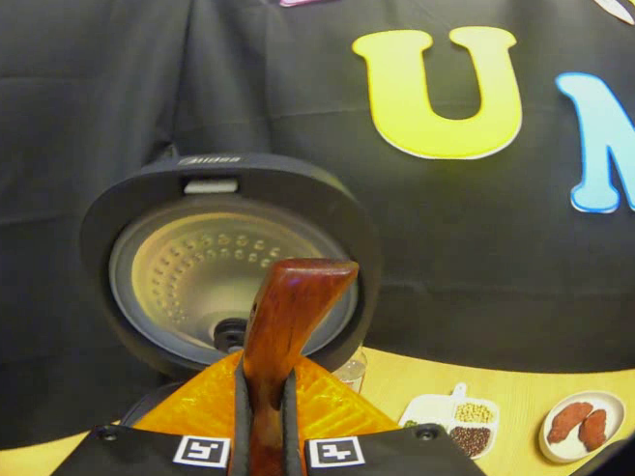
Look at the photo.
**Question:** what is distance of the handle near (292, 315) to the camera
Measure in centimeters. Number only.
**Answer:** 9.8

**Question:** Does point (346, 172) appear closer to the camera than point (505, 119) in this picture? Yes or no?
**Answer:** no

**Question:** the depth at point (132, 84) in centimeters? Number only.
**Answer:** 62.8

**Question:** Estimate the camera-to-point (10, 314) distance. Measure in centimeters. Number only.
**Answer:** 40.0

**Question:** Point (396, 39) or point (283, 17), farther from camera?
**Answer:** point (283, 17)

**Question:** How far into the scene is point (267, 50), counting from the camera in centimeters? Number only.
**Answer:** 63.7

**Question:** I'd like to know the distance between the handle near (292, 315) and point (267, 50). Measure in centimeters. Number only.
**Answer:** 78.4

